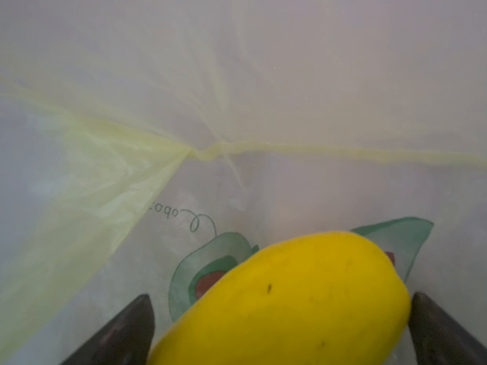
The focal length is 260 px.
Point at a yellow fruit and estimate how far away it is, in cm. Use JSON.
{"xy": [293, 329], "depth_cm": 8.0}
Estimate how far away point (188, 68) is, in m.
0.23
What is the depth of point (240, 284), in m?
0.09
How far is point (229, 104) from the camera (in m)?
0.20
